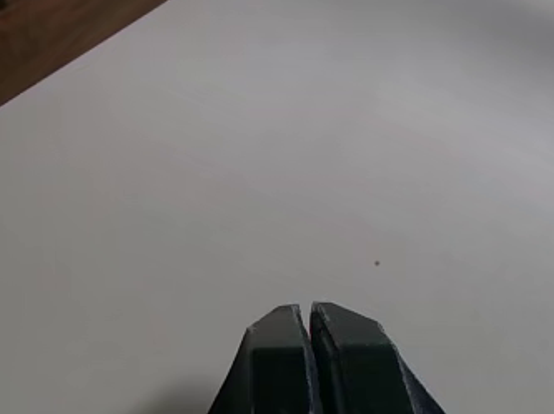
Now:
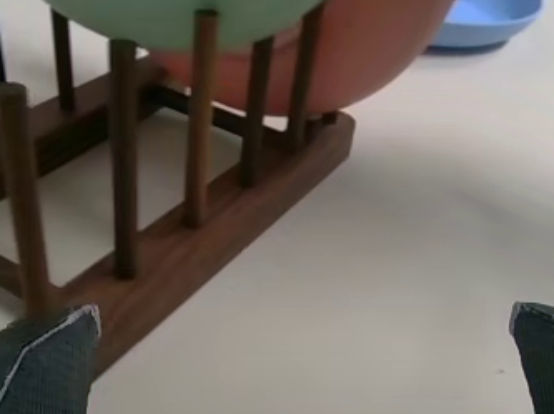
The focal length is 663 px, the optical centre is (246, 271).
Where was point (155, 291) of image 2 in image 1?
out of view
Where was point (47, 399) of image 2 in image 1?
on the gripper
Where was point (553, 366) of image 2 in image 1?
on the gripper
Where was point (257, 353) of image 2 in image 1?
out of view
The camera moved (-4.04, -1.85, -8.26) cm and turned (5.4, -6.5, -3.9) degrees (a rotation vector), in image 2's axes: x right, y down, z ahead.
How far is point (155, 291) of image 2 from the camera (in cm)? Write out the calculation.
Match in image 1: out of view, so can't triangulate
Estimated depth ≈ 21.6 cm
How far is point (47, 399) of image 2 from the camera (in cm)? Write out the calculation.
Match in image 1: it moves with the camera, so can't triangulate
Estimated depth ≈ 8.1 cm
